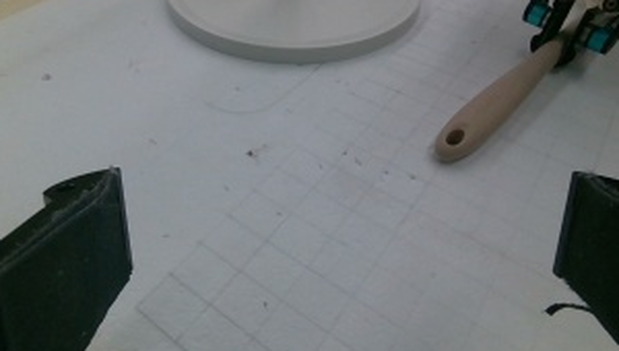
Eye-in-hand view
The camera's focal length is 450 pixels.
(1) Say the depth of the surface at [541, 153].
Solution: 25.9 centimeters
(2) Depth of the surface at [366, 162] from the viewer?
Solution: 24.9 centimeters
(3) Estimate the true distance between the surface at [541, 153] and the spoon seen at [494, 102].
Solution: 4.0 centimeters
(4) Give the depth of the surface at [397, 19] relative to the camera.
Solution: 33.0 centimeters
(5) Next: depth of the surface at [570, 89] minus depth of the surface at [547, 244].
Solution: 8.2 centimeters
(6) Find the depth of the spoon seen at [494, 102].
Solution: 26.1 centimeters
